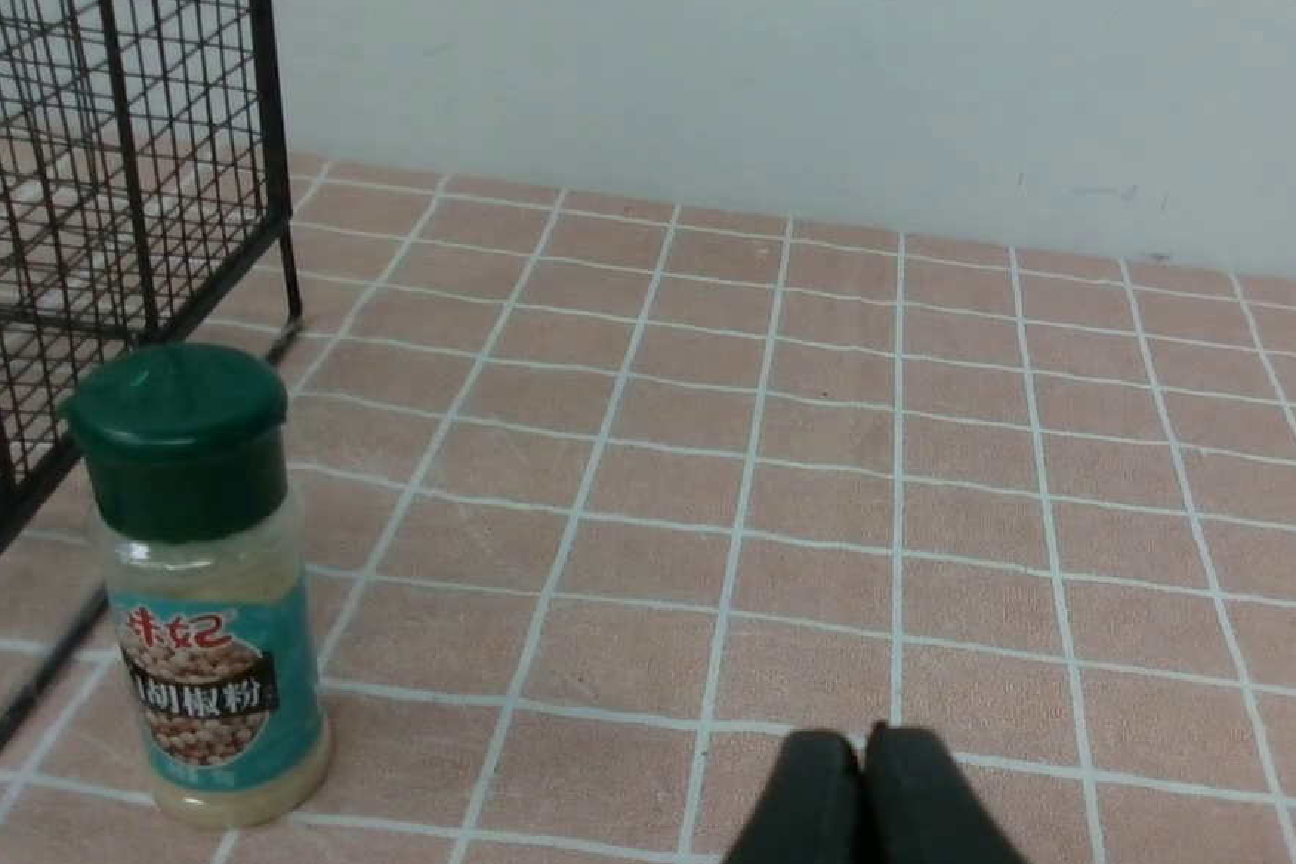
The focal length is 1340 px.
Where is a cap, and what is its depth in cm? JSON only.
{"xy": [175, 410], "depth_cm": 24.6}
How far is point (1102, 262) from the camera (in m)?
0.592
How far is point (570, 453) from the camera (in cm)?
42.9
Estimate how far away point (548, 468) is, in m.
0.420
